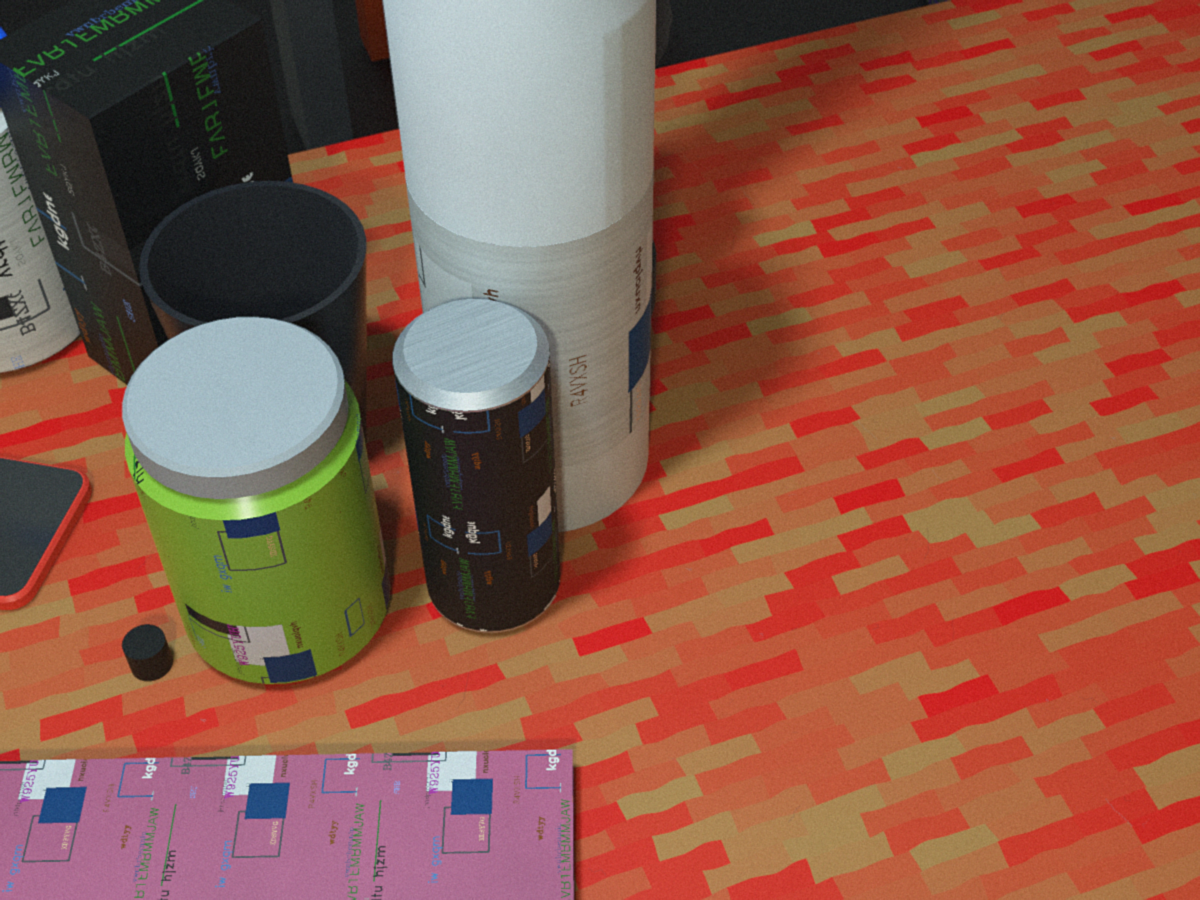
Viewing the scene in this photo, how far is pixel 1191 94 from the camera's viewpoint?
0.853 m

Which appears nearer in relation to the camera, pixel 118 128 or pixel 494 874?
pixel 494 874

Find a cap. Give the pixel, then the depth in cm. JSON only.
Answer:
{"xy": [147, 652], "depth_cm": 60.7}

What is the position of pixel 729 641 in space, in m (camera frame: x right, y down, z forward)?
(0.050, 0.074, 0.625)

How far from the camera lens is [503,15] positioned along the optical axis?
0.484 metres

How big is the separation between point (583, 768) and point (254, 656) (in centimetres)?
12.8

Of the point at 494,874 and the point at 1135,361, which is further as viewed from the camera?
the point at 1135,361

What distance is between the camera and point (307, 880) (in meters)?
0.547

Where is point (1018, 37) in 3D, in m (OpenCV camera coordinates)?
(0.230, -0.227, 0.889)

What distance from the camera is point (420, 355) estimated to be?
541 millimetres

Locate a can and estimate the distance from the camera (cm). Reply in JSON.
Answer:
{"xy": [481, 461], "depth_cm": 54.9}

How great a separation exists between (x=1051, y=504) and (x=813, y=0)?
1.909 metres

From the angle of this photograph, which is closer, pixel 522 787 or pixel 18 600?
pixel 522 787

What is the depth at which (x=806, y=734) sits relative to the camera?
1.960 feet

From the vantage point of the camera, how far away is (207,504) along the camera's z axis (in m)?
0.535

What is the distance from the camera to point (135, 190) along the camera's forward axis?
0.614 m

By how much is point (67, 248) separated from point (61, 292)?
0.048m

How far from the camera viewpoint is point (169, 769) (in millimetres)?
576

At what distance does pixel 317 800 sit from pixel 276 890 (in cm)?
3.5
